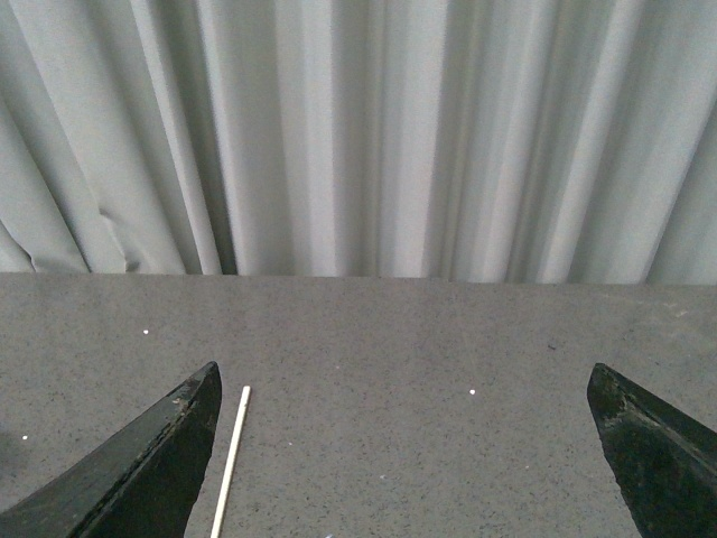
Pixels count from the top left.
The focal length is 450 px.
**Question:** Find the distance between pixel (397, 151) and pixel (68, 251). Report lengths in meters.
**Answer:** 0.518 meters

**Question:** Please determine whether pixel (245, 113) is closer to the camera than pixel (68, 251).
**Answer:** yes

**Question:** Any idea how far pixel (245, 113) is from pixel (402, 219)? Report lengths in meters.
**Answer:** 0.263 meters

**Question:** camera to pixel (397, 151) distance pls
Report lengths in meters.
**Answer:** 0.626 meters

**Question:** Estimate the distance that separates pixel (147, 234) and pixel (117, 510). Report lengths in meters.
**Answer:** 0.665 meters

